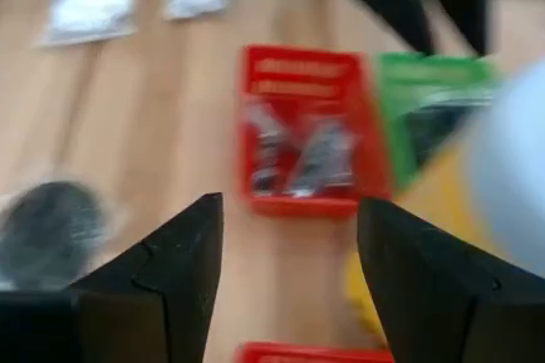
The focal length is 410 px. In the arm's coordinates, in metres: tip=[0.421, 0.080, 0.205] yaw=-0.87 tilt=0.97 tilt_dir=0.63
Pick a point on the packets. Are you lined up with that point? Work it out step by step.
Packets: at (97, 9)
Spot straight below the gripper: (235, 340)
Error right in the image ≈ -0.153 m
Error up in the image ≈ 0.303 m
Image right, in the arm's axes = (cos(yaw), sin(yaw)) = (cos(-0.87), sin(-0.87)) = (0.645, -0.764)
Image up, in the arm's axes = (-sin(yaw), cos(yaw)) = (0.764, 0.645)
Move = error right × image right + error up × image up = -0.153 × (0.645, -0.764) + 0.303 × (0.764, 0.645) = (0.133, 0.312) m
Goal = tip + move = (0.421, 0.080) + (0.133, 0.312) = (0.554, 0.392) m
Distance to move = √(0.133² + 0.312²) = 0.339 m
Lined up (within 0.02 m)? 0.339 ≥ 0.02, so no
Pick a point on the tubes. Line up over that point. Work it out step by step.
Tubes: at (322, 160)
Spot straight below the gripper: (235, 340)
Error right in the image ≈ 0.070 m
Error up in the image ≈ 0.139 m
Image right, in the arm's axes = (cos(yaw), sin(yaw)) = (cos(-0.87), sin(-0.87)) = (0.645, -0.764)
Image up, in the arm's axes = (-sin(yaw), cos(yaw)) = (0.764, 0.645)
Move = error right × image right + error up × image up = 0.070 × (0.645, -0.764) + 0.139 × (0.764, 0.645) = (0.151, 0.036) m
Goal = tip + move = (0.421, 0.080) + (0.151, 0.036) = (0.572, 0.116) m
Distance to move = √(0.151² + 0.036²) = 0.155 m
Lined up before the move (within 0.02 m)? 0.155 ≥ 0.02, so no
